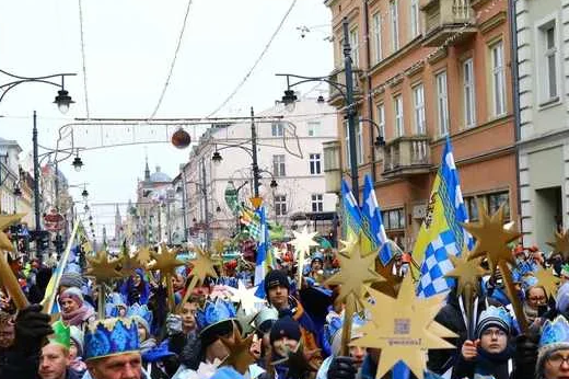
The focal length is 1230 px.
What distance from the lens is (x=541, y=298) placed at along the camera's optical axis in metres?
11.2

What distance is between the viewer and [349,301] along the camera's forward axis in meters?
6.96

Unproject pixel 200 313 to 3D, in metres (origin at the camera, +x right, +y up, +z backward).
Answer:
(-0.55, -0.82, -8.17)

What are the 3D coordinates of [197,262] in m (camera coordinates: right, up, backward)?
(-0.89, -0.75, -12.78)

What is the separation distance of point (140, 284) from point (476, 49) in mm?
18603

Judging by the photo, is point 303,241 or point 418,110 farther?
point 418,110

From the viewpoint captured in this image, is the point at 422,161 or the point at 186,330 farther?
the point at 422,161

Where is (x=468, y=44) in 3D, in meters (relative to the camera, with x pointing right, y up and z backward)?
(5.14, 4.04, -34.28)

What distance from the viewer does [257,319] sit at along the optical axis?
9354 mm

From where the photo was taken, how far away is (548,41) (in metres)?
28.8

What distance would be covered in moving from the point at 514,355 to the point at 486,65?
28382 millimetres

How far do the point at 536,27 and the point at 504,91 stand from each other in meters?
2.88

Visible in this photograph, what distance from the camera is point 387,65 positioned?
4313cm

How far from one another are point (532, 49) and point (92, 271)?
63.9 ft

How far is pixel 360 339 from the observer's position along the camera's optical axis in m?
5.08

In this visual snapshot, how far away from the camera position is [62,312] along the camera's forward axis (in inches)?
407

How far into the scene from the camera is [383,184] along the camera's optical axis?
44283 mm

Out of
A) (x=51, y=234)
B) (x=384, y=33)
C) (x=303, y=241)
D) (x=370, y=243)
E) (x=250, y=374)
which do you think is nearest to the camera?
(x=250, y=374)

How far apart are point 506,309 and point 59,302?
3.76 metres

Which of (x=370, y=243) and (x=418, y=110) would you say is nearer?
(x=370, y=243)

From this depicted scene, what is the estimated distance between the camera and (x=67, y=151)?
4417 centimetres

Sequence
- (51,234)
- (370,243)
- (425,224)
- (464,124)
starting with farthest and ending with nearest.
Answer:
(51,234) → (464,124) → (370,243) → (425,224)

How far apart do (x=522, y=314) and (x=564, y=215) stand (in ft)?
73.1
